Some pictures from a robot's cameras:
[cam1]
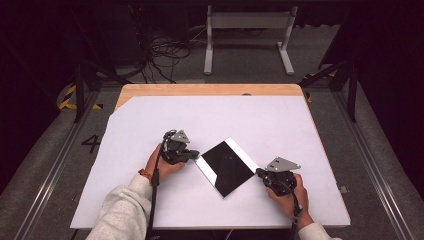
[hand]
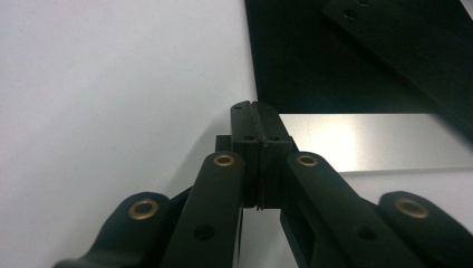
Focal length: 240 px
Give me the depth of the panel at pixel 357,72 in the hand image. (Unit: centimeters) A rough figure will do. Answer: Somewhere near 13cm.
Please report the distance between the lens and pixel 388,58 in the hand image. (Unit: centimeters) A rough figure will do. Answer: That's 13cm.
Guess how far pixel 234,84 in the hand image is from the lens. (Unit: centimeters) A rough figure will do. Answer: The camera is 12cm from pixel 234,84 in the hand image.
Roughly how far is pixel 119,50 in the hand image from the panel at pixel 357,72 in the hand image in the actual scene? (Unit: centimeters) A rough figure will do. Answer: My estimate is 12cm.
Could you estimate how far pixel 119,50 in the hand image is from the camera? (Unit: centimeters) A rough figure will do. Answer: It's roughly 12cm from the lens.
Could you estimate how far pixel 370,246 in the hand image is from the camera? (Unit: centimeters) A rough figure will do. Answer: Depth: 5cm.
